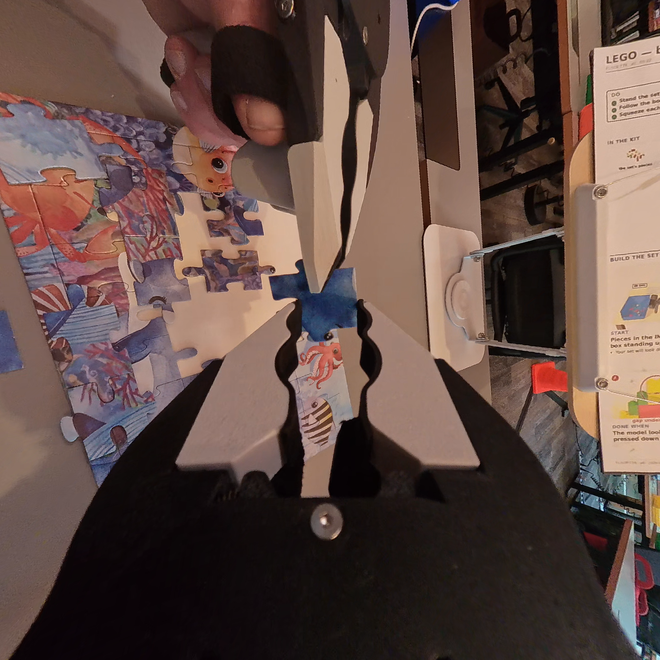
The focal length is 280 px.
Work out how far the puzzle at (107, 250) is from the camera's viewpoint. Around 18.4 cm.
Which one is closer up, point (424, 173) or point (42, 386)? Point (42, 386).
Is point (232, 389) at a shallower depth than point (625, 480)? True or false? True.
